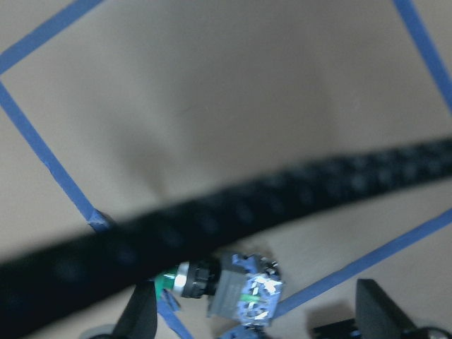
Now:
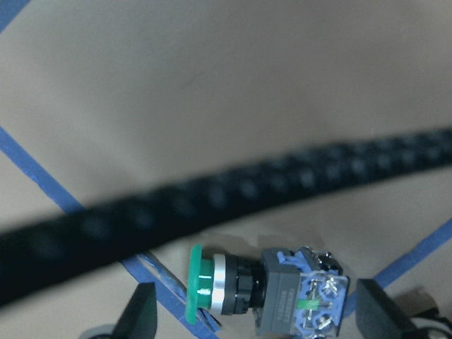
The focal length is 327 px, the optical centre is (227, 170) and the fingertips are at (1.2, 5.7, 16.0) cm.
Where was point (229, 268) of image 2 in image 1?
[192, 260]
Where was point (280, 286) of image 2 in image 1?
[229, 281]
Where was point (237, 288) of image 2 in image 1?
[196, 277]
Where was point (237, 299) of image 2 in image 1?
[195, 286]
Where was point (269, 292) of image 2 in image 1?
[220, 284]
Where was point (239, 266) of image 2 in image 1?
[201, 261]
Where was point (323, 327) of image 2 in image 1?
[260, 318]
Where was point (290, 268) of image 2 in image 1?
[240, 268]
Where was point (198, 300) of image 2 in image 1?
[163, 282]
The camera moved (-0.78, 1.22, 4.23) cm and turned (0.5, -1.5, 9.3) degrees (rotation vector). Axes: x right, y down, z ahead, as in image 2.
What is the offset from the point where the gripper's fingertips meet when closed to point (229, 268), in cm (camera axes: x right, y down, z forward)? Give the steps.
Same point in image 1: (192, 260)
Lens distortion: small
Corrected for the turn = (192, 260) rotated by (-0.5, 1.5, -9.3) degrees = (216, 267)
Shift in x = 216 − 229 = -13 px
Pixels from centre = 216 − 227 = -11 px
Depth = (focal length × move right − pixels from centre × move ahead) / shift = (327 × (-0.78) − (-11) × 4.23) / (-13) = (-255.06 − (-46.53)) / (-13) = -208.53 / (-13) = 16.0 cm
Right of the camera = (x − centre x) × depth / focal length = (229 − 227) × 16.0 / 327 = 0.1 cm
Down from the camera = (y − centre y) × depth / focal length = (268 − 170) × 16.0 / 327 = 4.8 cm
Offset = (right, down, depth) − fingertips = (0.1, 4.8, 16.0) − (1.2, 5.7, 16.0) = (-1.1, -0.9, 0.0) cm
Between the fingers? maybe
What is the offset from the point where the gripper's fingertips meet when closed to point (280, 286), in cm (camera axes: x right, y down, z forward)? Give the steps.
Same point in image 1: (229, 281)
Lens distortion: small
Corrected for the turn = (229, 281) rotated by (-0.5, 1.5, -9.3) degrees = (256, 282)
Shift in x = 256 − 280 = -24 px
Pixels from centre = 256 − 227 = 29 px
Depth = (focal length × move right − pixels from centre × move ahead) / shift = (327 × (-0.78) − 29 × 4.23) / (-24) = (-255.06 − 122.67) / (-24) = -377.73 / (-24) = 15.7 cm
Right of the camera = (x − centre x) × depth / focal length = (280 − 227) × 15.7 / 327 = 2.5 cm
Down from the camera = (y − centre y) × depth / focal length = (286 − 170) × 15.7 / 327 = 5.6 cm
Offset = (right, down, depth) − fingertips = (2.5, 5.6, 15.7) − (1.2, 5.7, 16.0) = (1.3, -0.1, -0.3) cm
Between the fingers? yes
